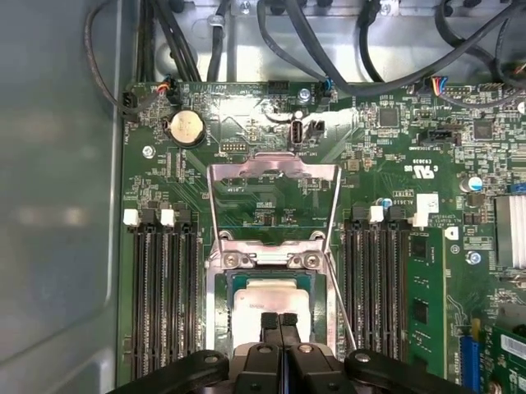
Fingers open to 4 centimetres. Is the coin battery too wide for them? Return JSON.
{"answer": false}
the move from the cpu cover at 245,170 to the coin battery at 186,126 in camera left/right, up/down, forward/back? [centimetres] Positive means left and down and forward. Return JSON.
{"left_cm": 3.5, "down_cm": -2.6, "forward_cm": 0.6}
